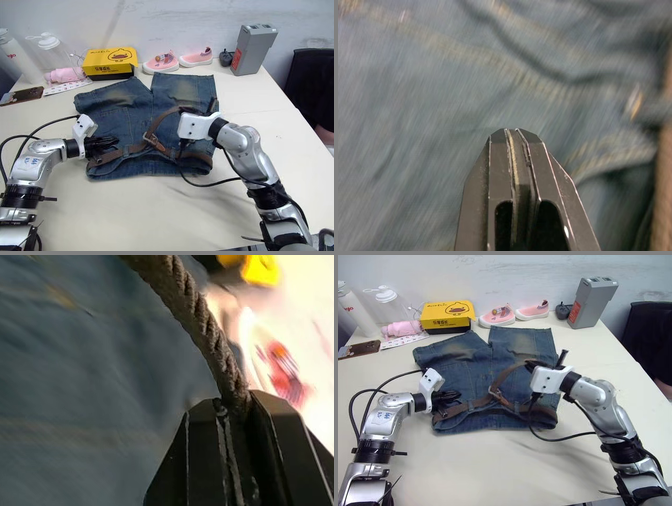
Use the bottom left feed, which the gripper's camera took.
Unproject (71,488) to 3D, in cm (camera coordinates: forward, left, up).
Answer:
(19.6, 4.8, -5.5)

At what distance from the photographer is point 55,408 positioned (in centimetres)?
20.6

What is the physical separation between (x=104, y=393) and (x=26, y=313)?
0.207ft

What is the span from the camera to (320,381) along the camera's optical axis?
543 mm

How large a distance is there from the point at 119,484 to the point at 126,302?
0.447 ft

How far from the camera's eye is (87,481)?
0.677 feet

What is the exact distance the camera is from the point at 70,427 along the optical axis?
0.686 ft

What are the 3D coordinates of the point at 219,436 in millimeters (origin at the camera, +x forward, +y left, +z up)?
(72, -10, -11)

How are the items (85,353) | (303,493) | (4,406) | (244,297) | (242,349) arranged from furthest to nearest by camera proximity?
(244,297) > (242,349) > (85,353) > (4,406) > (303,493)

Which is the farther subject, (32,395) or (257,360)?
(257,360)

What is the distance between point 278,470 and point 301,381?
1.559ft

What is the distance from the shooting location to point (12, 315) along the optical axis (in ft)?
0.658

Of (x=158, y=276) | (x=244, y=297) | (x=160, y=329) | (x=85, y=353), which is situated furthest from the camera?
(x=244, y=297)

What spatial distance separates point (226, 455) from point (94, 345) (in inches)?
7.45

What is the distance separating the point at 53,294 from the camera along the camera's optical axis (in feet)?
0.758

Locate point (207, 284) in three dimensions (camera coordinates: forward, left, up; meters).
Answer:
(0.471, -0.052, 0.119)

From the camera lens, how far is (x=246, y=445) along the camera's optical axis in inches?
2.89

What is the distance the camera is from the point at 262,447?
0.070 metres

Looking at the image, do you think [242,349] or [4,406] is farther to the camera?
[242,349]

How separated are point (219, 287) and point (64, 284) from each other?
0.309 metres

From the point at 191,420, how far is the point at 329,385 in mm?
519

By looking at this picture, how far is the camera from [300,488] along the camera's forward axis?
0.193 ft

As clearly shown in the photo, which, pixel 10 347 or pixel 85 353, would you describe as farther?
pixel 85 353
